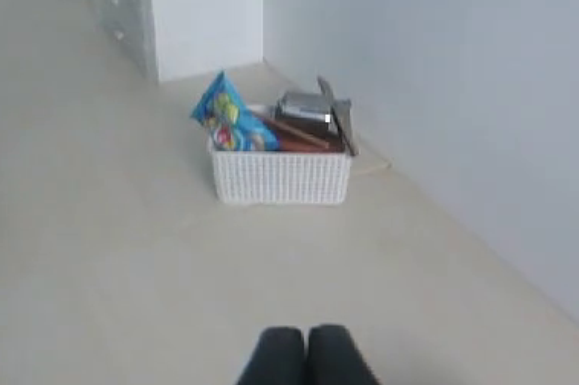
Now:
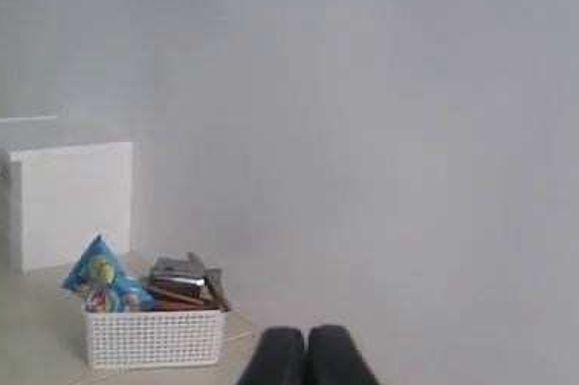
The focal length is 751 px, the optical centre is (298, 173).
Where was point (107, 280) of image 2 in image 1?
[231, 118]
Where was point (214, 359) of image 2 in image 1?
[341, 199]
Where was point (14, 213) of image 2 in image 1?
[146, 23]
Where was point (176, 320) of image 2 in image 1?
[301, 162]
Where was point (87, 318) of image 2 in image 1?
[214, 156]
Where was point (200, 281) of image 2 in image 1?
[328, 116]
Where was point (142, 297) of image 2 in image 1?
[266, 138]
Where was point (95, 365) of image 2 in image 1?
[225, 199]
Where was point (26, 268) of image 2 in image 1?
[162, 78]
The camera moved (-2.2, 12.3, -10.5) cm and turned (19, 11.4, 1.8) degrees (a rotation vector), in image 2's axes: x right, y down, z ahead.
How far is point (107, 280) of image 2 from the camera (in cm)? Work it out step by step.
Match in image 1: (231, 118)
Lens distortion: small
Corrected for the turn = (231, 118) rotated by (-19, -11.4, -1.8) degrees = (72, 380)
Shift in y = 380 - 280 = 100 px
Pixels from centre = 380 - 173 = 207 px
Depth = (focal length * move down - pixels from centre * move ahead) / shift = (751 * 12.3 - 207 * (-10.5)) / 100 = (9237.3 - (-2173.5)) / 100 = 11410.8 / 100 = 114.1 cm
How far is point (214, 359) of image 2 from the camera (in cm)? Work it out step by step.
Match in image 1: (341, 199)
Lens distortion: small
Corrected for the turn = (341, 199) rotated by (-19, -11.4, -1.8) degrees = (192, 464)
Shift in y = 464 - 359 = 105 px
Pixels from centre = 464 - 173 = 291 px
Depth = (focal length * move down - pixels from centre * move ahead) / shift = (751 * 12.3 - 291 * (-10.5)) / 105 = (9237.3 - (-3055.5)) / 105 = 12292.8 / 105 = 117.1 cm
